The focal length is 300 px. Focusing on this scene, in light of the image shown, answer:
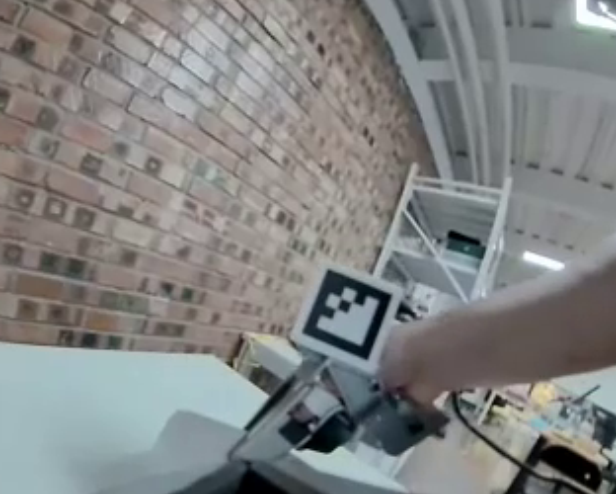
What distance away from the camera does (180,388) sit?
425 mm

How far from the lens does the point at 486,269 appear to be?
149.9 centimetres

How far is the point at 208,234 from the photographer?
34.12 inches

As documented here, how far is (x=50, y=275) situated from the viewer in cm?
50.8

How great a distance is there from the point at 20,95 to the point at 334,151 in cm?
111.8

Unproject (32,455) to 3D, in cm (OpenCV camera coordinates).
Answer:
(-23.6, 17.7, 14.5)

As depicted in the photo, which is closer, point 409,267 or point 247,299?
point 247,299

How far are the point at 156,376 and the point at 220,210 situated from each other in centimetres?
57.2

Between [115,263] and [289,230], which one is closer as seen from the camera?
[115,263]

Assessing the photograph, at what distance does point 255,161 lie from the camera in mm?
972

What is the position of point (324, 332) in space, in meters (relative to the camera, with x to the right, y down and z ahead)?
(0.013, 0.060, 0.207)

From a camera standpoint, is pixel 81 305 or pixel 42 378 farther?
pixel 81 305

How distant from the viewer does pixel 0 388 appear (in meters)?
0.19

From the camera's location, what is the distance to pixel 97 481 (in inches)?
6.43

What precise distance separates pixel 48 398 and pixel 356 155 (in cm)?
147.4

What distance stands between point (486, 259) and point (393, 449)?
1538mm

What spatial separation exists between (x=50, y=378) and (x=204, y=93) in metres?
0.79

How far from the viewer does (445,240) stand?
1759 millimetres

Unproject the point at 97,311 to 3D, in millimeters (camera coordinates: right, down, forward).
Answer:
(-521, 144, 609)

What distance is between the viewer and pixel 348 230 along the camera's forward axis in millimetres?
1548

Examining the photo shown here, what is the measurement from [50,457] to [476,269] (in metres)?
1.82

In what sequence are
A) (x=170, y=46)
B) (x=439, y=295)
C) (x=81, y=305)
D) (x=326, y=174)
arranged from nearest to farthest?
1. (x=81, y=305)
2. (x=170, y=46)
3. (x=326, y=174)
4. (x=439, y=295)

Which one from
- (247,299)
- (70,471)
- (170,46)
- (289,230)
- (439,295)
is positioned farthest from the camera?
(439,295)
